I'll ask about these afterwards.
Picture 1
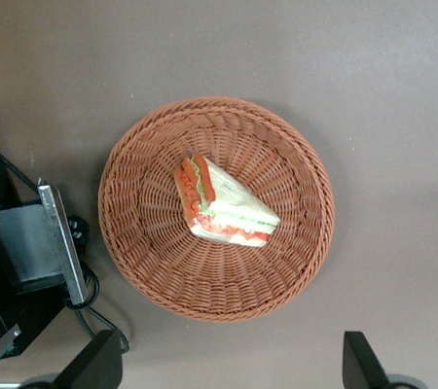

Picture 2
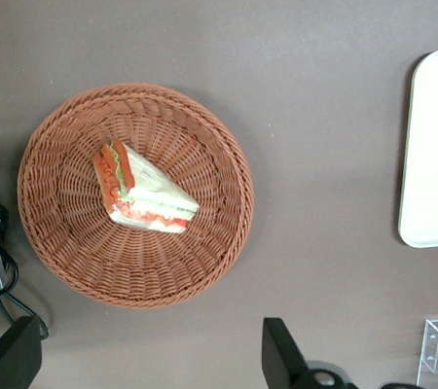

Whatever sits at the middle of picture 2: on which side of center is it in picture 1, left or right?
right
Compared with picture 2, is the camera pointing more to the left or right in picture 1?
left
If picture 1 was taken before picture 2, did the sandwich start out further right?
yes
